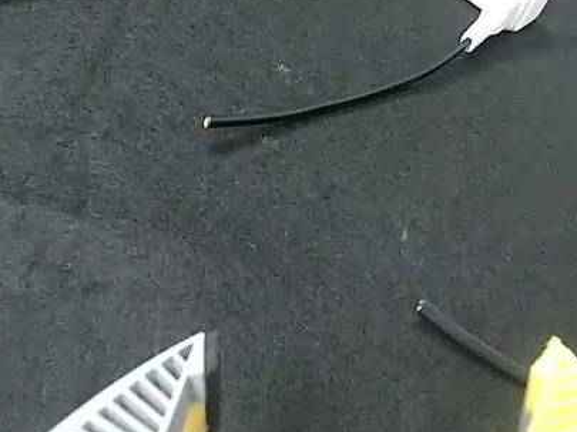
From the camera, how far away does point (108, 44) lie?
25.0 centimetres

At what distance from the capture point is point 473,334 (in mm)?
215

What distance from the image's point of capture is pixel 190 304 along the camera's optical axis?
0.20 meters

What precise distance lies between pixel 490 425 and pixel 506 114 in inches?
5.31

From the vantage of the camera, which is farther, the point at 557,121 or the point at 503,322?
the point at 557,121

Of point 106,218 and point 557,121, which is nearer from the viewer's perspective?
point 106,218

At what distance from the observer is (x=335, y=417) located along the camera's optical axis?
0.619 ft

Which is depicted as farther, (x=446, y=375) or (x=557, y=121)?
(x=557, y=121)

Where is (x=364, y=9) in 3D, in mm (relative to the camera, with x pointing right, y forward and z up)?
(34, 296, 92)

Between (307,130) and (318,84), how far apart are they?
0.084 feet

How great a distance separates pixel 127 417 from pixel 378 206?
14.7 centimetres

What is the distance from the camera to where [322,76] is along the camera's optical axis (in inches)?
10.48

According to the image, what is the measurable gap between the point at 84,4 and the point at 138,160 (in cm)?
8.1

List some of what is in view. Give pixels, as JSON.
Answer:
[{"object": "black cord", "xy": [429, 73]}]

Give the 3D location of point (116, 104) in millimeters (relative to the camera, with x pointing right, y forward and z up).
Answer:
(-63, 234, 41)

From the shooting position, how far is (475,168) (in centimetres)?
25.6

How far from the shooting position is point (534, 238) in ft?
0.80

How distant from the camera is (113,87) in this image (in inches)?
9.38
